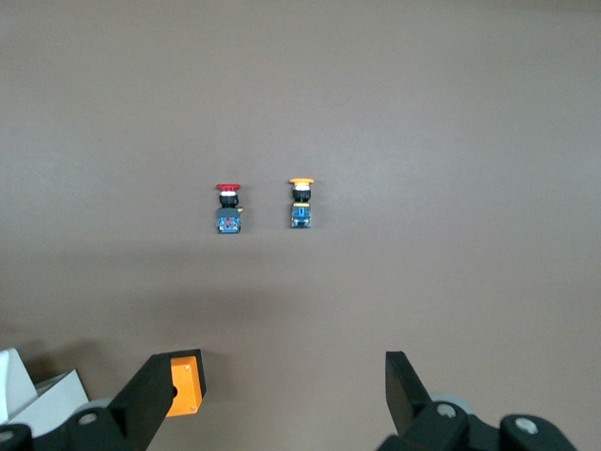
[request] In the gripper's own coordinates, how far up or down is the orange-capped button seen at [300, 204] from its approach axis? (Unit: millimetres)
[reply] up by 48 millimetres
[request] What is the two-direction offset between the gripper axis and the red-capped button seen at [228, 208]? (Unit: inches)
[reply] left by 4.0 inches / up by 1.6 inches
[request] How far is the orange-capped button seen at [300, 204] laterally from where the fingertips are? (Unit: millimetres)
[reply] right by 12 millimetres
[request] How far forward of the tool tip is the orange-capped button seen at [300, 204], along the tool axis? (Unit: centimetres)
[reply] roughly 41.0 centimetres
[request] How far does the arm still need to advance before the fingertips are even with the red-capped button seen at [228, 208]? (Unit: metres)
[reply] roughly 0.414 metres
